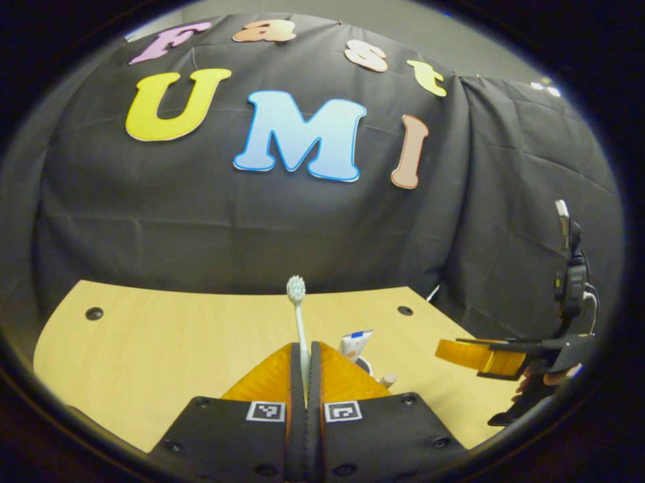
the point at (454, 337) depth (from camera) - 60.8 centimeters
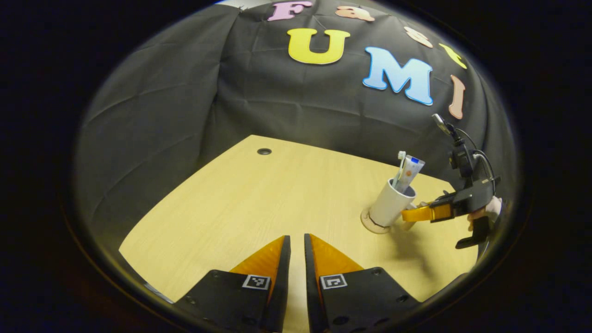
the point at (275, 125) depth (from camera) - 82.5 centimeters
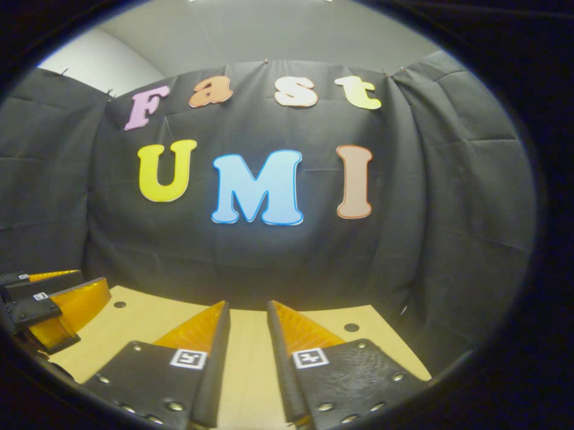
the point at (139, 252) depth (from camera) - 64.7 centimeters
